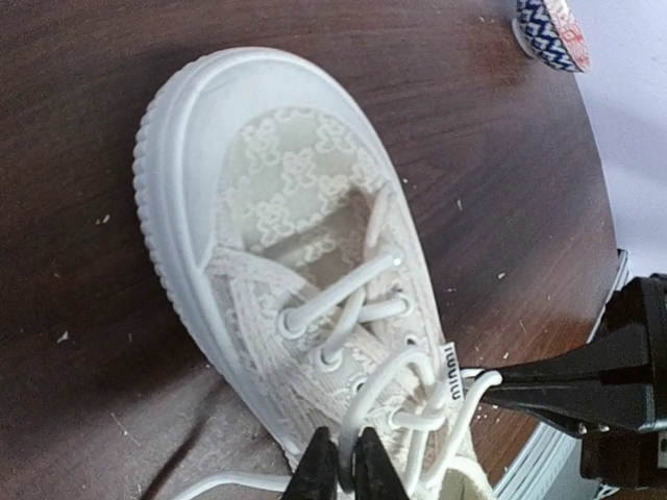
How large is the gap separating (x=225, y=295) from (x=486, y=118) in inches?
9.40

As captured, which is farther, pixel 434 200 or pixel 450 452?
pixel 434 200

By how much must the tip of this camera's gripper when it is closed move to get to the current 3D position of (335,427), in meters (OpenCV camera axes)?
(-0.003, -0.001, 0.007)

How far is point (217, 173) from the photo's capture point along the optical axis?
8.8cm

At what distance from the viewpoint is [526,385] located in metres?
0.13

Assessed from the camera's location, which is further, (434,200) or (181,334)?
(434,200)

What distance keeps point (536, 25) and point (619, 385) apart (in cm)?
31.3

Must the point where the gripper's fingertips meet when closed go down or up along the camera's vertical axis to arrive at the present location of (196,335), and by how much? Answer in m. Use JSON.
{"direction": "up", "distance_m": 0.029}

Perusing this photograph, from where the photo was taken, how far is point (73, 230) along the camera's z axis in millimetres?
104

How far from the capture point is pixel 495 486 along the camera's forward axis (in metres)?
0.25

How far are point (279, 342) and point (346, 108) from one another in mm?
78

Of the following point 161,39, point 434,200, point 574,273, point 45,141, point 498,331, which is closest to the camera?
point 45,141

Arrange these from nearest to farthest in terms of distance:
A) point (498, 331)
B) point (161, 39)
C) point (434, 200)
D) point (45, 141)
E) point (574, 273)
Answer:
point (45, 141) < point (161, 39) < point (434, 200) < point (498, 331) < point (574, 273)

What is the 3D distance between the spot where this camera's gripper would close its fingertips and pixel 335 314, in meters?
0.04

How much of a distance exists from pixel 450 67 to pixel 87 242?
0.809ft

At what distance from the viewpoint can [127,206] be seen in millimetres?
116

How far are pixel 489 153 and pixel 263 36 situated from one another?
17.9 centimetres

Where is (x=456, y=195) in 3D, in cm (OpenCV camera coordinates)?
(7.4, -4.2, 21.6)

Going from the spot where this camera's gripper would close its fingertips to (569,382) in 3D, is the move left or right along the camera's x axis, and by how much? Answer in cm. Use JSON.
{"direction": "right", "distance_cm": 9.3}

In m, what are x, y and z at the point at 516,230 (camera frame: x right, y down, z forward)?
(0.140, -0.024, 0.258)

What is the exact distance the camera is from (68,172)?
0.10 meters

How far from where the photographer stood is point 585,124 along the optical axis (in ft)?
1.28

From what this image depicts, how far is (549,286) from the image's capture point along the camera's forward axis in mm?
294

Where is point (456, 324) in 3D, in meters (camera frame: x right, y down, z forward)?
(0.073, 0.041, 0.214)

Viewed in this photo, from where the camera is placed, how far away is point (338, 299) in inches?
4.01

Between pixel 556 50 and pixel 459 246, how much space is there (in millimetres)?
230
